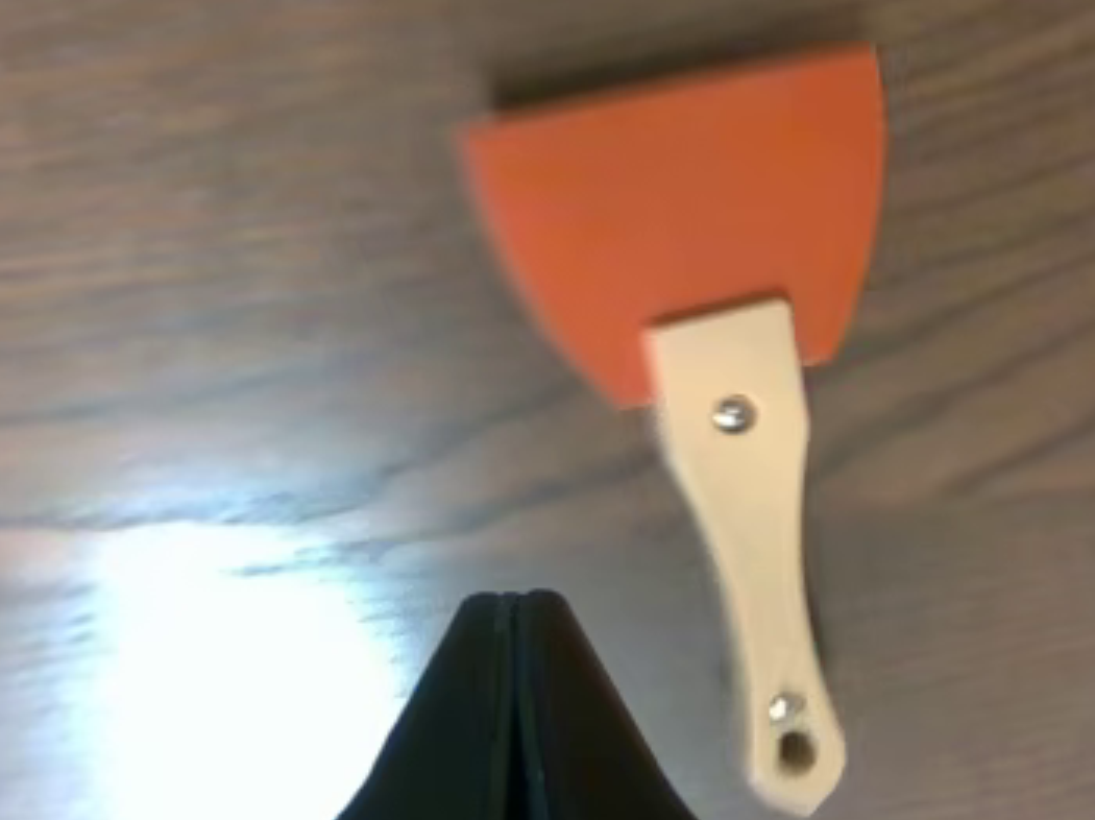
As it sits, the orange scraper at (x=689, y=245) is 27 mm tall.
